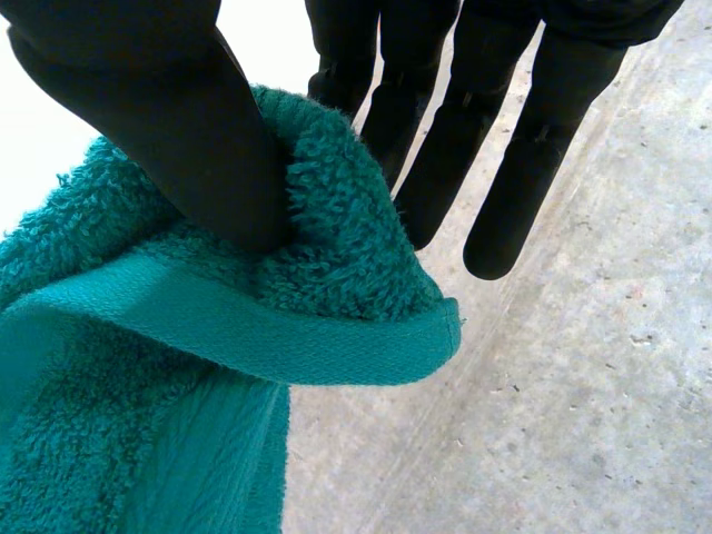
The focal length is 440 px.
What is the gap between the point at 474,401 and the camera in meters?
0.639

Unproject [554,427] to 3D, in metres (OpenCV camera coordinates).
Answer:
(0.274, 0.223, 0.590)

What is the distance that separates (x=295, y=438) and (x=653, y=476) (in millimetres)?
506

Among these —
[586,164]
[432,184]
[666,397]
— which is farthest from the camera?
[586,164]

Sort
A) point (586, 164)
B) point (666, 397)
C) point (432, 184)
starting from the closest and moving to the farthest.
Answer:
point (432, 184) < point (666, 397) < point (586, 164)

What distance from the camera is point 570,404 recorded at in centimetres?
59.0

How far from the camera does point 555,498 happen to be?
56.6cm

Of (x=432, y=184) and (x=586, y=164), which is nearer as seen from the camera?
(x=432, y=184)

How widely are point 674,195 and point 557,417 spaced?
0.354 m

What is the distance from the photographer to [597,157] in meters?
0.671

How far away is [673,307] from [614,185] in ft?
0.634

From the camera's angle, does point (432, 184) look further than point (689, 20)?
No

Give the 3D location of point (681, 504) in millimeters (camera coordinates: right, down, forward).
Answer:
(391, 287, 516)

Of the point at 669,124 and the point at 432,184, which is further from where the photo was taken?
the point at 669,124

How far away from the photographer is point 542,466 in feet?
1.910

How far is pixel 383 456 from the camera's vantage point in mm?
667

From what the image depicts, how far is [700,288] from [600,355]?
0.501ft

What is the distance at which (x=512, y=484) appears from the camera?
589mm

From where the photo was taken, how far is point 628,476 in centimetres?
54.3

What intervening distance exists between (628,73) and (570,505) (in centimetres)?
64.7

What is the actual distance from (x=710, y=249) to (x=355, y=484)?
60.0 centimetres

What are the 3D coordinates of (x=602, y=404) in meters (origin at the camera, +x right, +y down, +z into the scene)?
(0.332, 0.187, 0.576)

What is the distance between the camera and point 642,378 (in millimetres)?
567
